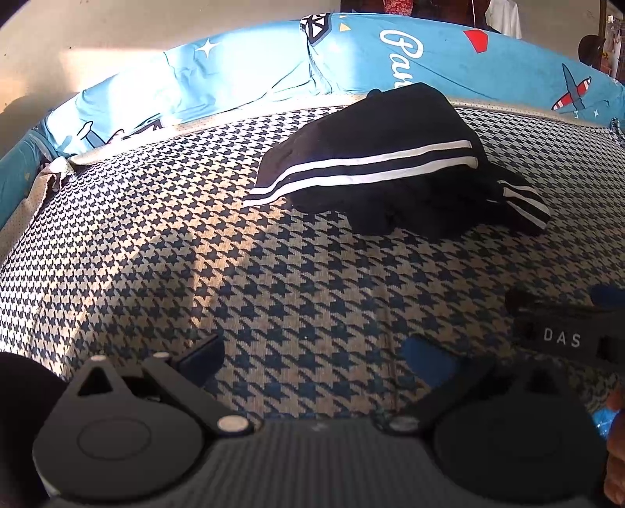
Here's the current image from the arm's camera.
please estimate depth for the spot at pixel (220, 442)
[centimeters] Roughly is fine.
I'd say 5 centimeters.
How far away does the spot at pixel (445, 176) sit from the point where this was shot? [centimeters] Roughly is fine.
Somewhere near 22 centimeters.
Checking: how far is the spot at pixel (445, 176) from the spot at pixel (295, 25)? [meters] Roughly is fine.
Straight line: 0.43 meters.
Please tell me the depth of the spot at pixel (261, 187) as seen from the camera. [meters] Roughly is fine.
Roughly 0.32 meters from the viewpoint.
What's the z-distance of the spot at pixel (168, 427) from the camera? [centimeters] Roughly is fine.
I'd say 5 centimeters.
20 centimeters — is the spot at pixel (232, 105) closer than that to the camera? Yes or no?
no
